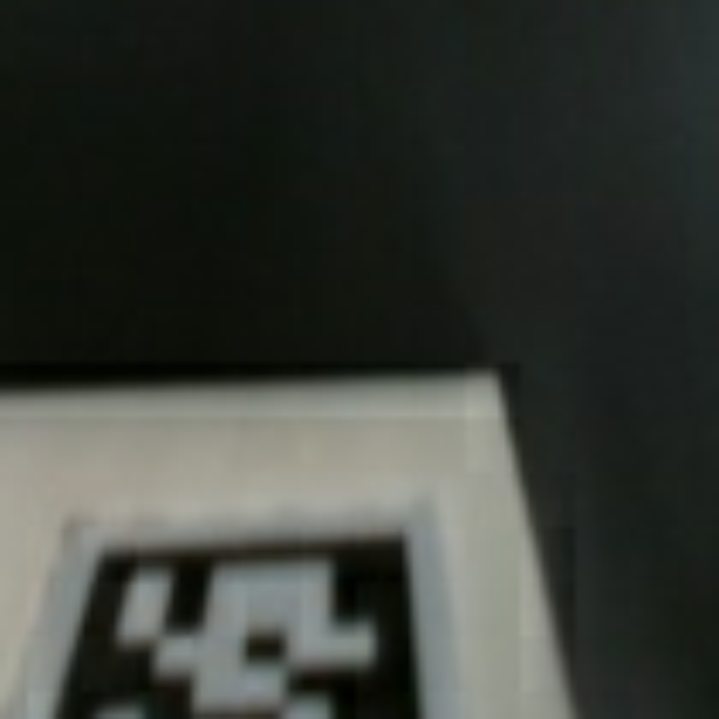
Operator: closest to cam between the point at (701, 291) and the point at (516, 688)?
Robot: Should be the point at (516, 688).
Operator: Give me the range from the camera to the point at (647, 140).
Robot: Around 8.4cm.
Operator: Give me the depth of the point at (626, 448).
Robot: 8.8cm, roughly.
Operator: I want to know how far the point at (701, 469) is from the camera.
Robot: I'd estimate 8.8cm.
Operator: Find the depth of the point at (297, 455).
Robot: About 8.1cm from the camera.
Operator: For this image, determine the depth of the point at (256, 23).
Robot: 8.2cm.
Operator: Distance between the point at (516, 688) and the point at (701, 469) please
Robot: Roughly 3.2cm.
